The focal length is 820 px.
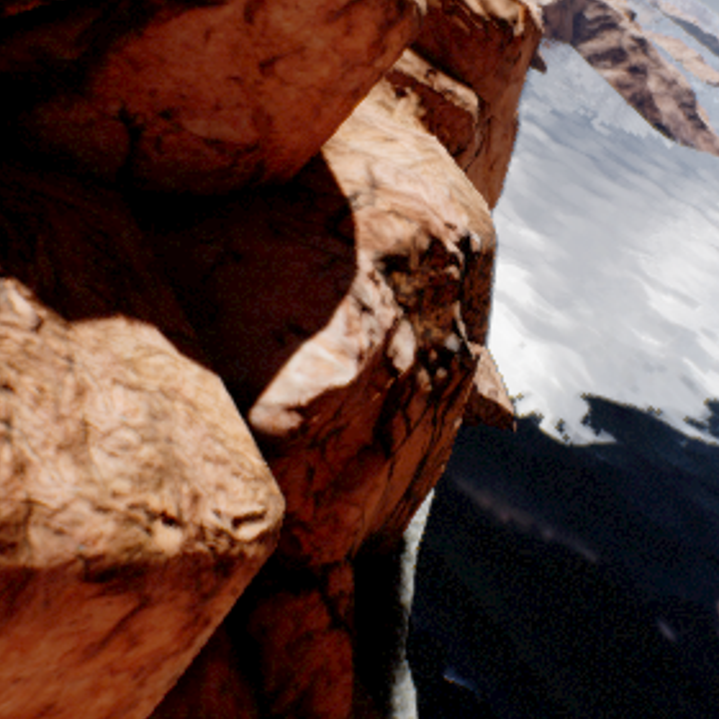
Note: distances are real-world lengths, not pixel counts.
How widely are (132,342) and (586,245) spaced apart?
65.5 m

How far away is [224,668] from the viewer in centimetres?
2456

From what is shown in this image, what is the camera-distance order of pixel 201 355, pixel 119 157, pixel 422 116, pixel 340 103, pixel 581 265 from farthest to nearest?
pixel 581 265 > pixel 422 116 > pixel 340 103 > pixel 119 157 > pixel 201 355

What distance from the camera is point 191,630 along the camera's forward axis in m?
18.5

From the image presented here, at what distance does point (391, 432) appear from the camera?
26.1m

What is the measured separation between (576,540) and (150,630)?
107 feet

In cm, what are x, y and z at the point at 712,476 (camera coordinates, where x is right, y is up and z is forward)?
(2531, -807, 5784)

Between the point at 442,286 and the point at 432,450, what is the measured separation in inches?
288

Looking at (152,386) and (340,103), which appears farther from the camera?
(340,103)

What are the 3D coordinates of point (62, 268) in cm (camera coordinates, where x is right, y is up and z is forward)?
(-563, 192, 1678)

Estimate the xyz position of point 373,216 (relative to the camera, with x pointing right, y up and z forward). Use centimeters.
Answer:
(55, 479, 2666)

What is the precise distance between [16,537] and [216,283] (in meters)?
10.7

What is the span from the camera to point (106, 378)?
1662cm

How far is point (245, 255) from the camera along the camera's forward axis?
2426 centimetres

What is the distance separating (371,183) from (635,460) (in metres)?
34.3

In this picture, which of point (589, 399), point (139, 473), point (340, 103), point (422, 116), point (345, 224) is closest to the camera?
point (139, 473)

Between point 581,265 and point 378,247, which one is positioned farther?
point 581,265

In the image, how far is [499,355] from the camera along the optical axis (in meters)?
54.8

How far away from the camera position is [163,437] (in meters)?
17.3

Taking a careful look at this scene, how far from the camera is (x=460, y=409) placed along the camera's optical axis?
33.3 m

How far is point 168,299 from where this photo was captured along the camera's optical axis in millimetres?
19930

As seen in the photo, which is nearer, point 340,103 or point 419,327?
point 340,103

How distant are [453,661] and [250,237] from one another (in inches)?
832
